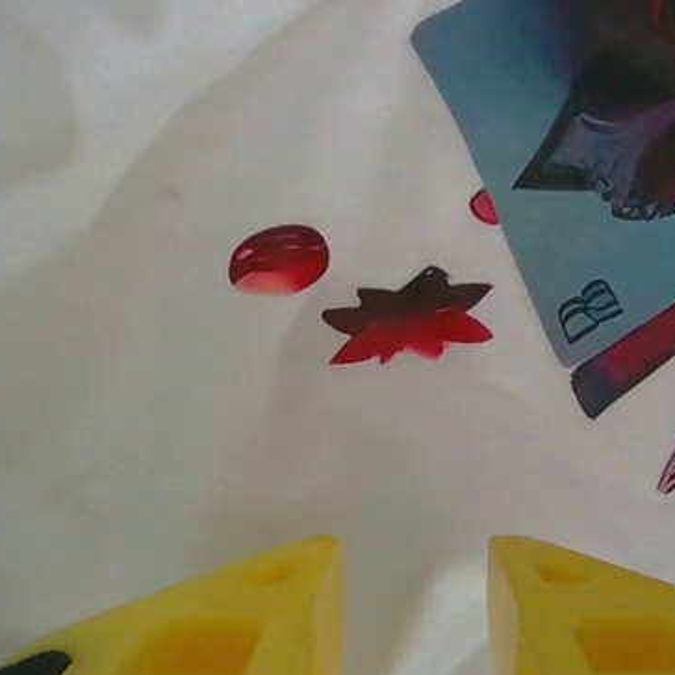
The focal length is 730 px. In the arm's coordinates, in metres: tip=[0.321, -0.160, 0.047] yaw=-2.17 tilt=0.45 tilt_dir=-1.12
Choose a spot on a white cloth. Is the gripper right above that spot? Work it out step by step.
White cloth: pixel (84, 93)
Going straight down, the gripper lands at: (375, 502)
Offset right in the picture: about -0.043 m
Offset up in the picture: about 0.064 m
Picture right, in the arm's axes = (cos(yaw), sin(yaw)) = (cos(-2.17), sin(-2.17)) = (-0.564, -0.826)
Picture up, in the arm's axes = (-sin(yaw), cos(yaw)) = (0.826, -0.564)
Move = offset right * picture right + offset up * picture up = -0.043 * (-0.564, -0.826) + 0.064 * (0.826, -0.564) = (0.077, -0.001) m
Target = tip + move = (0.321, -0.160) + (0.077, -0.001) = (0.398, -0.161) m
Length of the move = sqrt(0.077^2 + (-0.001)^2) = 0.077 m
Lined up (within 0.02 m)? 0.077 >= 0.02, so no
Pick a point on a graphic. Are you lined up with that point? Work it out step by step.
Graphic: pixel (423, 316)
Going straight down, the gripper lands at: (375, 502)
Offset right in the picture: about 0.009 m
Offset up in the picture: about 0.030 m
Picture right, in the arm's axes = (cos(yaw), sin(yaw)) = (cos(-2.17), sin(-2.17)) = (-0.564, -0.826)
Picture up, in the arm's axes = (-sin(yaw), cos(yaw)) = (0.826, -0.564)
Move = offset right * picture right + offset up * picture up = 0.009 * (-0.564, -0.826) + 0.030 * (0.826, -0.564) = (0.020, -0.024) m
Target = tip + move = (0.321, -0.160) + (0.020, -0.024) = (0.341, -0.184) m
Length of the move = sqrt(0.020^2 + (-0.024)^2) = 0.031 m
Lined up (within 0.02 m)? 0.031 >= 0.02, so no
